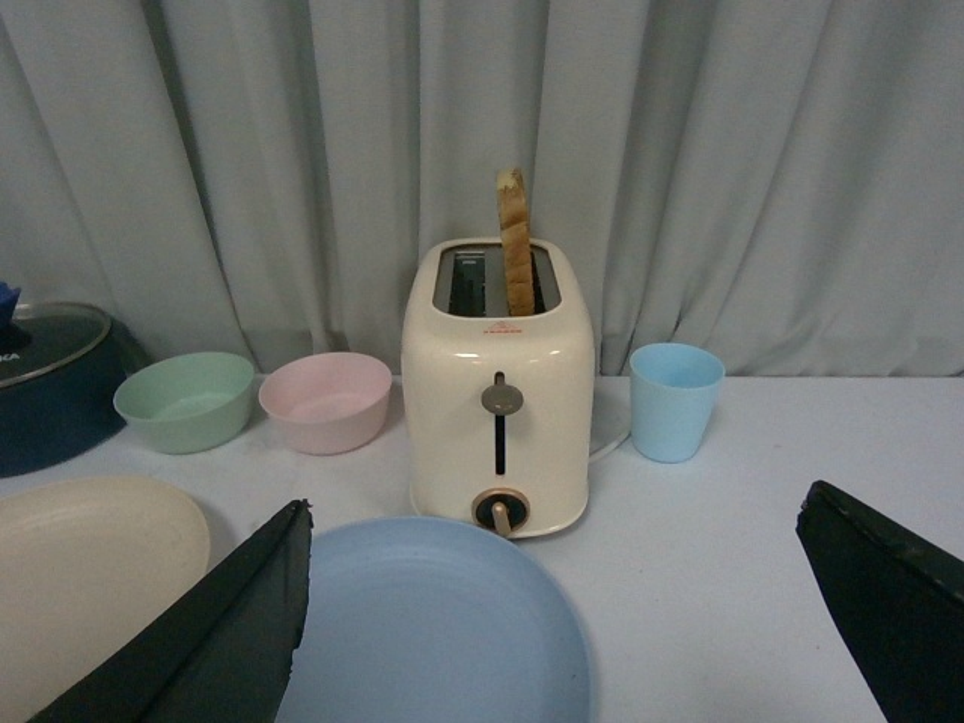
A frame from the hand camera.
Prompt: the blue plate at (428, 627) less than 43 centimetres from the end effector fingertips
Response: Yes

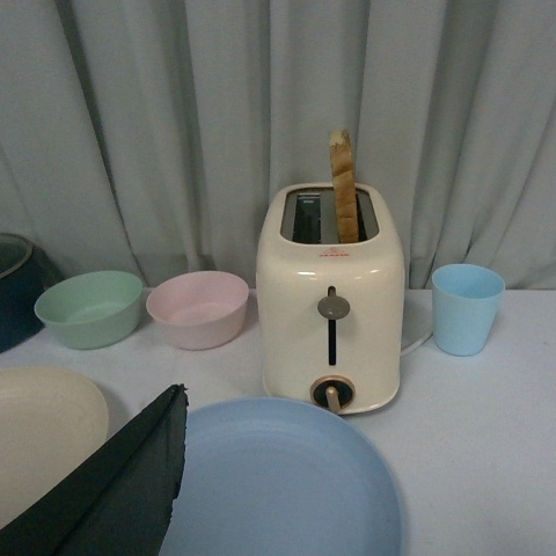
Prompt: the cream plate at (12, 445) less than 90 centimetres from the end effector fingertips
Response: Yes

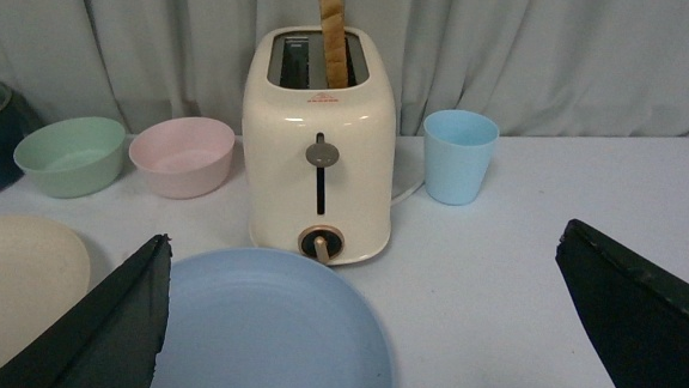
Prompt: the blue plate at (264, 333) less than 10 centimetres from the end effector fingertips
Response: No

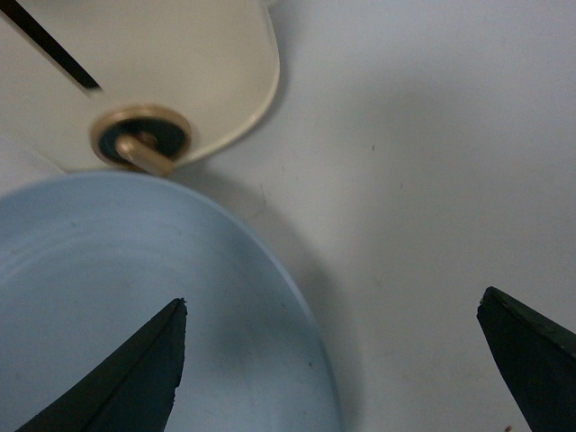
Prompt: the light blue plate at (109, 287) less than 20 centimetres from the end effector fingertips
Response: Yes

